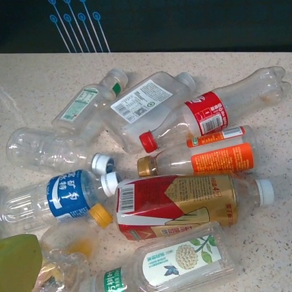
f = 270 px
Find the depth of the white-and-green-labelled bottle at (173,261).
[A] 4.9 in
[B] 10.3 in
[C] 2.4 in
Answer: B
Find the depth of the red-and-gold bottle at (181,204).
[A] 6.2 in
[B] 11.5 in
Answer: B
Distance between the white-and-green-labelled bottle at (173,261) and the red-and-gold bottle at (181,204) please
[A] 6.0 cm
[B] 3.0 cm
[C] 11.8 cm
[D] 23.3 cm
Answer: A
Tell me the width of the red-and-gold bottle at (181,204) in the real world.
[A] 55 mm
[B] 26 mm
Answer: A
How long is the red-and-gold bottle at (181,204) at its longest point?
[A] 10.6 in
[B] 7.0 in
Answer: B
